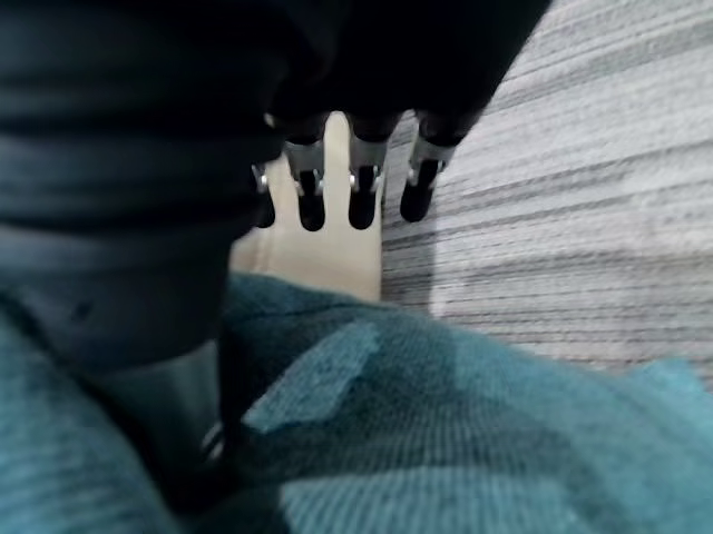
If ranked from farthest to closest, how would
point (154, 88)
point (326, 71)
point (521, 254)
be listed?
point (521, 254)
point (326, 71)
point (154, 88)

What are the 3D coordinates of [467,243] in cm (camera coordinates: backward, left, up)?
(-43.1, -15.6, 5.0)

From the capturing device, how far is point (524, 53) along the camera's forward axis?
434 mm

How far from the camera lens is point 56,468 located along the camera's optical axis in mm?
45

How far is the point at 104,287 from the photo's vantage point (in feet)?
0.172

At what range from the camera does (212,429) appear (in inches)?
2.87

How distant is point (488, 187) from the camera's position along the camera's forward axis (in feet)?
1.404

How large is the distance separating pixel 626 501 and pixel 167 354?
101 mm

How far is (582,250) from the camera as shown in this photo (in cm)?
35.7

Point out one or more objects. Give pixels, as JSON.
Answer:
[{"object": "cream sofa", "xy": [333, 250]}]

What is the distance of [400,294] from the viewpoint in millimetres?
477

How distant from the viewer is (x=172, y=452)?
67 mm

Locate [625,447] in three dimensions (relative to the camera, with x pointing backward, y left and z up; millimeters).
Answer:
(-92, -75, -43)

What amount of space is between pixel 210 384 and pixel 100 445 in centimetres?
2.2

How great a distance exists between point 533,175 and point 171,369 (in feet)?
1.450

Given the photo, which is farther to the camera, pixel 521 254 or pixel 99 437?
pixel 521 254

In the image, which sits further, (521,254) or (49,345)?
(521,254)
